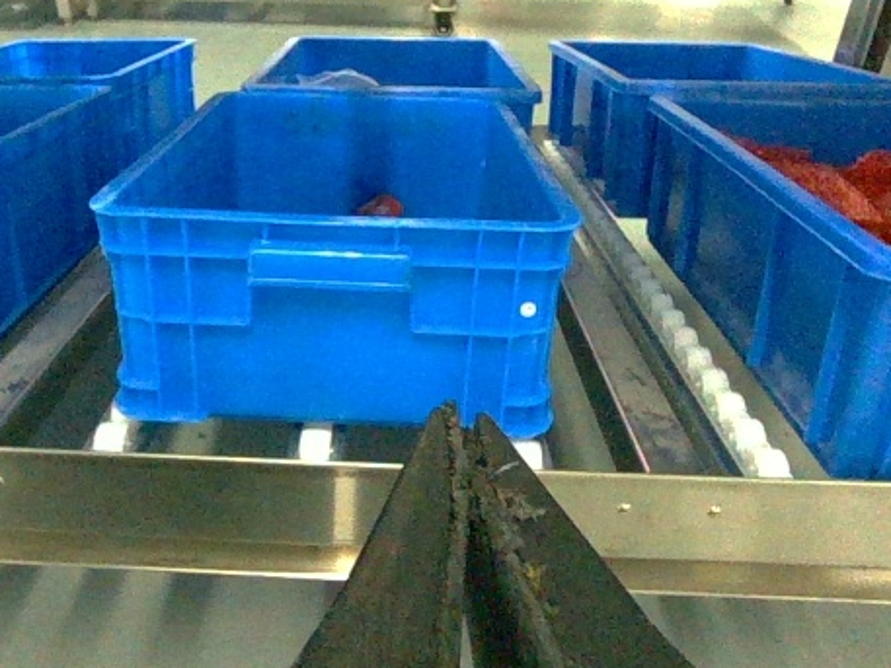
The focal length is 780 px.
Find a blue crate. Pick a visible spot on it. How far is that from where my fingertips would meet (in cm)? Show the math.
Where the fingertips would meet: at (431, 415), depth ≈ 10.1 cm
Blue crate: at (271, 302), depth ≈ 52.2 cm
Forward = object depth - fingertip depth = 52.2 - 10.1 = 42.1 cm
Right of the fingertips ≈ -6.9 cm
Down from the fingertips ≈ 2.0 cm
Distance = √(forward² + right² + down²) = √(42.1² + (-6.9)² + 2.0²) = 42.7 cm
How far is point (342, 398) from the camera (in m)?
0.557
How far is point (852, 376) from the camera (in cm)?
50.2
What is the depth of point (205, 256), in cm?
50.7
